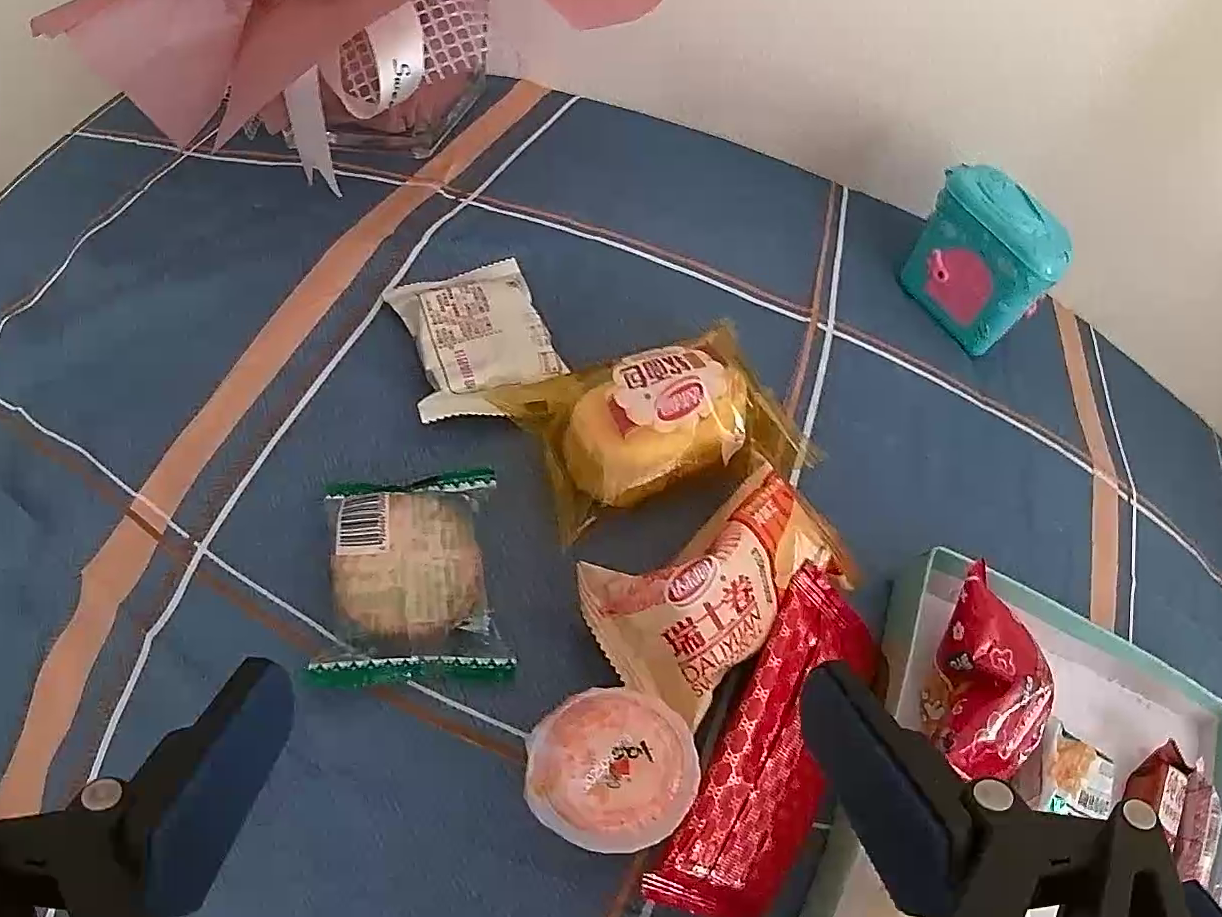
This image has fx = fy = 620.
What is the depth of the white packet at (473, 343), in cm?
25.2
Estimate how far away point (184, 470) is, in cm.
22.2
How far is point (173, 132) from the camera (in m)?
0.216
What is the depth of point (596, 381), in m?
0.205
